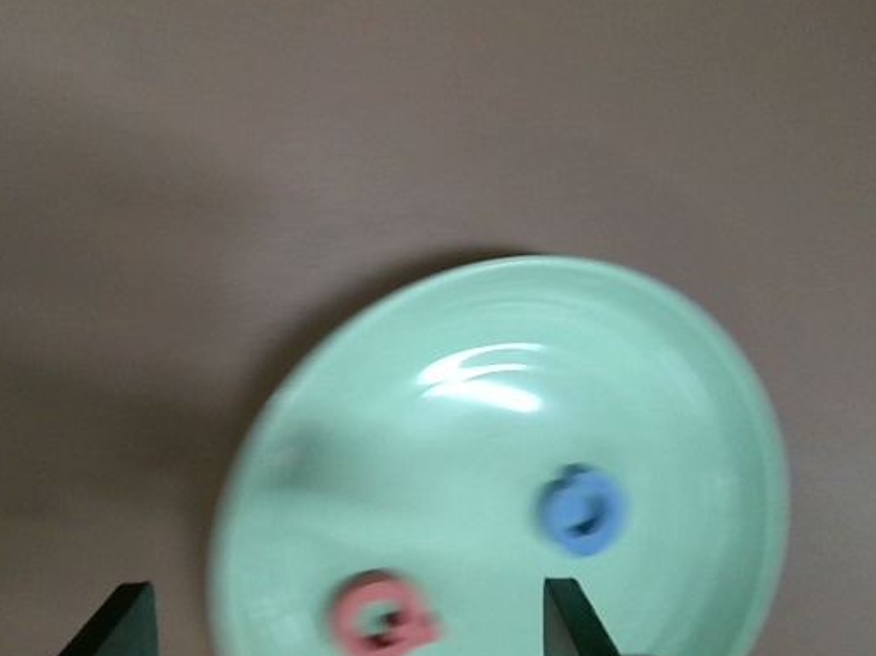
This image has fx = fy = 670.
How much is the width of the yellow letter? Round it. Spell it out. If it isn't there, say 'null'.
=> null
Need depth of the blue letter from the camera. Roughly is fine. Spell it out. If it isn't there, say 'null'.
=> two hundred forty-two millimetres
Tell me the distance from the camera to the pink letter. Roughly is fine. Spell it out. If it isn't there, say 'null'.
=> two hundred twenty-nine millimetres
